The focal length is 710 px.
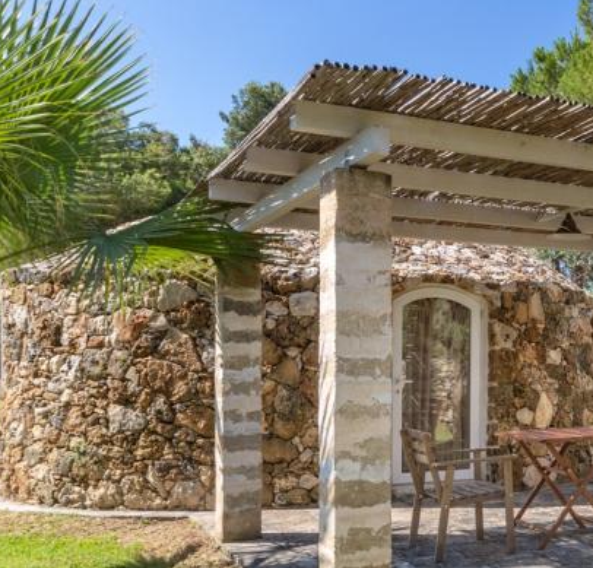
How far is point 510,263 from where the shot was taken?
9.45 m

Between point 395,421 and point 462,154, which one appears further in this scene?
point 395,421

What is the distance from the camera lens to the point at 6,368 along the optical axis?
9.34 metres

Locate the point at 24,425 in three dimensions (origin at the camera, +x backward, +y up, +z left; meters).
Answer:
(-8.65, -1.74, 3.25)

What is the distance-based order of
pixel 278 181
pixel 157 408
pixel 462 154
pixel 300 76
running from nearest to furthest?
pixel 300 76, pixel 462 154, pixel 278 181, pixel 157 408

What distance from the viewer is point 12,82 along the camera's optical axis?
4310 mm

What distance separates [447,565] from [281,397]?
3134 millimetres

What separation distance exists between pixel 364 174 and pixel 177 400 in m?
4.52

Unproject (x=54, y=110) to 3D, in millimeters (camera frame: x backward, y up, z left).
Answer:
(-4924, 1109, 1567)

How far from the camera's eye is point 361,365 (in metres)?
3.86

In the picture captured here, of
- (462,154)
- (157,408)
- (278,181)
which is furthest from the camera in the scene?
(157,408)

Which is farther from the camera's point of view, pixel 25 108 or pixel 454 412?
pixel 454 412

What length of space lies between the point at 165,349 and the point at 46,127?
3.66m

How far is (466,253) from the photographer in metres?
9.37

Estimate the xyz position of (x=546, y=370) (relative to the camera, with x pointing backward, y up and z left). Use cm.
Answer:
(-890, -112, -322)

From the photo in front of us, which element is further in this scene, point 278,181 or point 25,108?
point 278,181

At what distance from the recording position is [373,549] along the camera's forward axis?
12.4 feet

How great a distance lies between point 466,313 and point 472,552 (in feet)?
11.9

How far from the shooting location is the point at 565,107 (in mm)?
3907

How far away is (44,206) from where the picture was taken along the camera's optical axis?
17.1 ft

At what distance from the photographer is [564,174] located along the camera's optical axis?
506 cm

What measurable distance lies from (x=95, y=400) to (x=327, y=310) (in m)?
4.84

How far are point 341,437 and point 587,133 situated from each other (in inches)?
90.9
